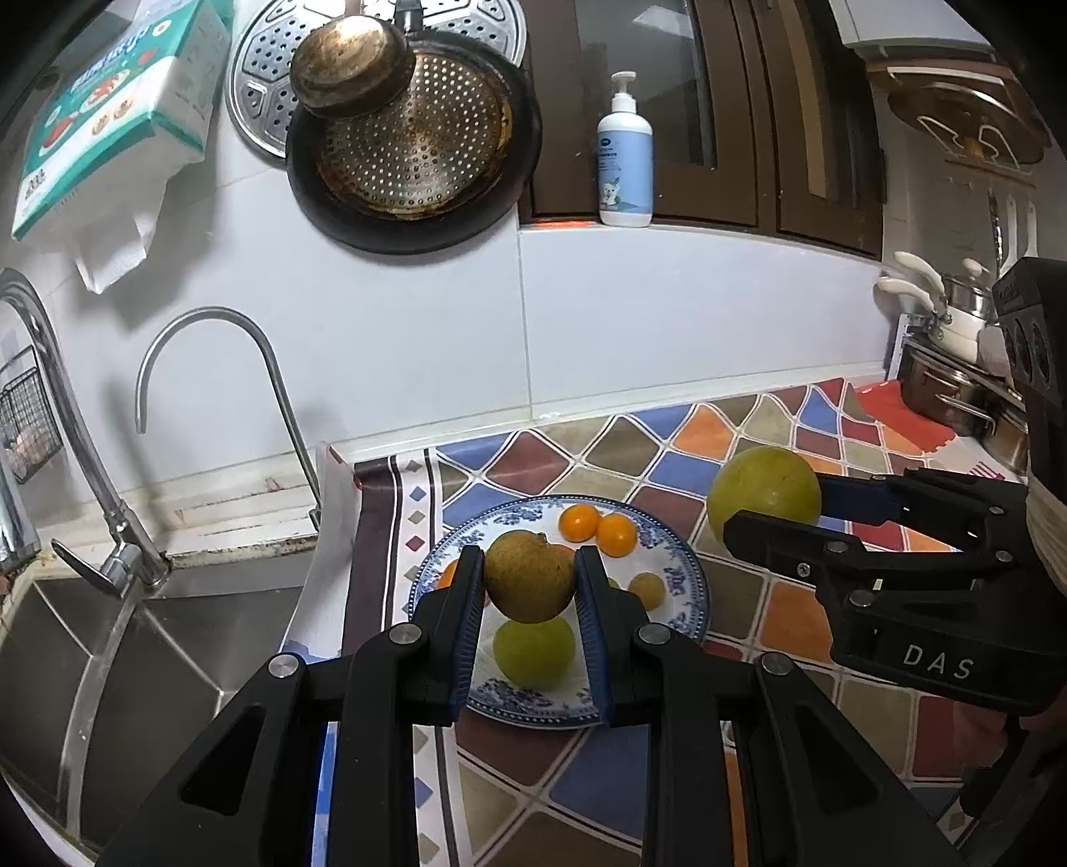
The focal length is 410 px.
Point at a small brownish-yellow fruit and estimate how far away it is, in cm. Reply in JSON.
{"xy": [646, 585], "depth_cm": 26.8}
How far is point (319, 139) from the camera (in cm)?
22.7
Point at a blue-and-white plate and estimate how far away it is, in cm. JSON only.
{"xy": [565, 705], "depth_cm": 20.7}
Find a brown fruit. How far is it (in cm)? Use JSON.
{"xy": [527, 573], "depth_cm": 10.9}
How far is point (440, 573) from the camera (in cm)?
30.9
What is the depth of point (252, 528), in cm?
38.4
